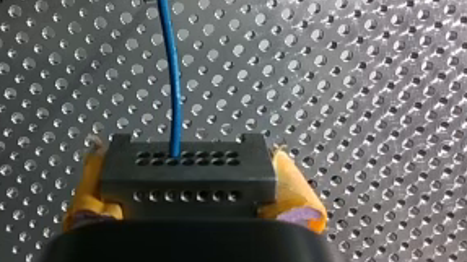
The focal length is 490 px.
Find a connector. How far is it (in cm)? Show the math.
Position in the image: (186, 168)
Opposite edges: (101, 176), (274, 176)
Size in the image = 274 - 101 = 173 px
Physical size ≈ 4.1 cm
Depth = focal length * physical size / size in the image = 490 * 4.1 / 173 = 11.6 cm
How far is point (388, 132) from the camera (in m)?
0.392
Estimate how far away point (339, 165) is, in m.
0.398
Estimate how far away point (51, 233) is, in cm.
40.8
